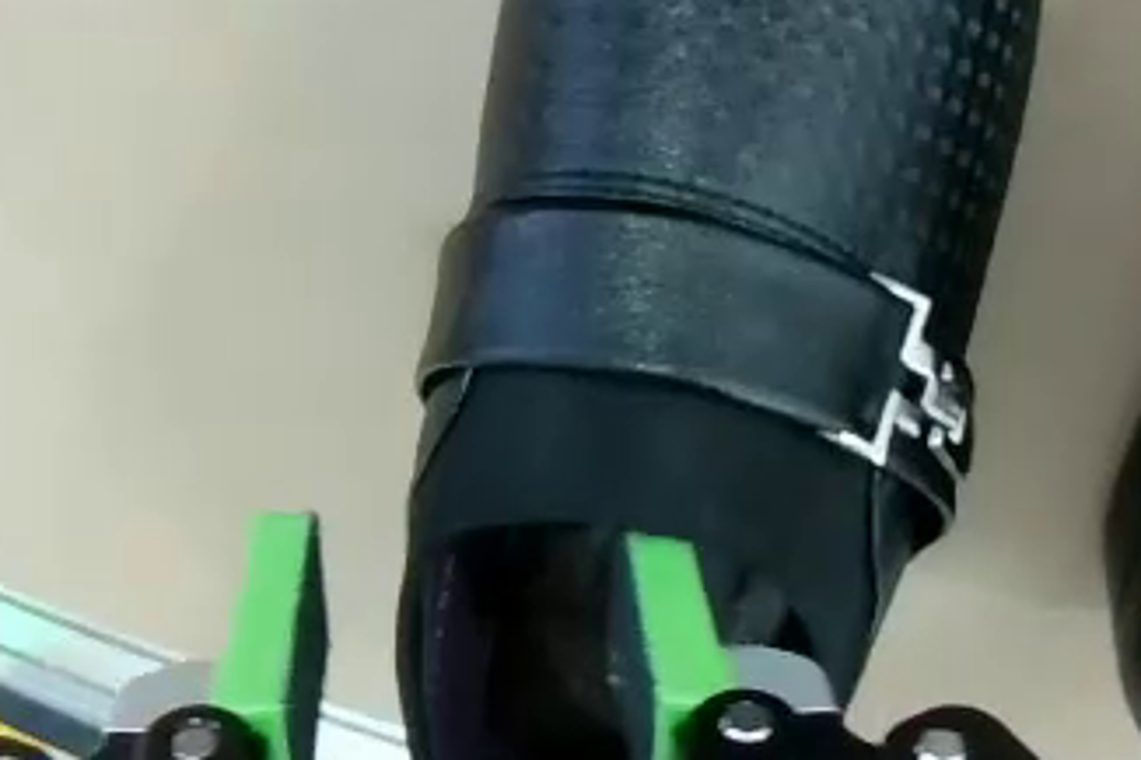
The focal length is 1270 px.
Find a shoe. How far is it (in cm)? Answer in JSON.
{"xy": [768, 57], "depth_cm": 15.8}
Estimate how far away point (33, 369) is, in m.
0.29
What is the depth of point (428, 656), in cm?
16.6
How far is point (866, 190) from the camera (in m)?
0.16
